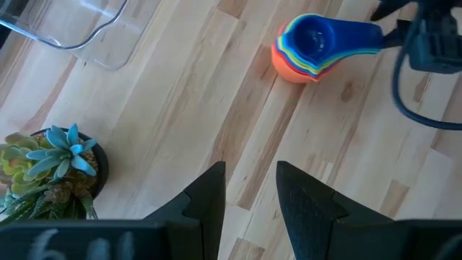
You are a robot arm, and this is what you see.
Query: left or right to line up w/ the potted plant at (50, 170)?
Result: left
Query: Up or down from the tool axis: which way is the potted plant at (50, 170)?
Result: down
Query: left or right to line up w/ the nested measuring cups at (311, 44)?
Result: right
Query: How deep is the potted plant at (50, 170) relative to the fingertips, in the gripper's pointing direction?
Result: approximately 11.5 centimeters
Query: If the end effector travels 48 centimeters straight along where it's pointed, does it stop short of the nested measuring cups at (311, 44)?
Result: no
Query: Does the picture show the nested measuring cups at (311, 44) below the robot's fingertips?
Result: no
